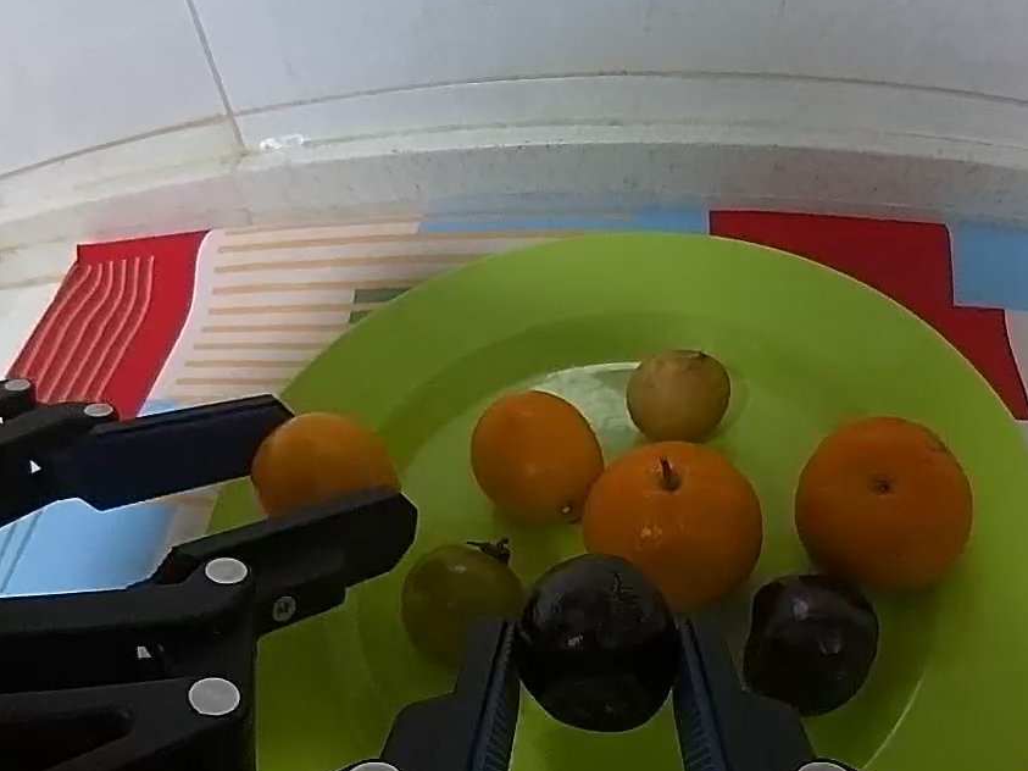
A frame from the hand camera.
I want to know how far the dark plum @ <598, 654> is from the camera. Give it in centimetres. 10.8 cm.
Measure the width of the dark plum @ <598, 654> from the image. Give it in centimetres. 2.5 cm.
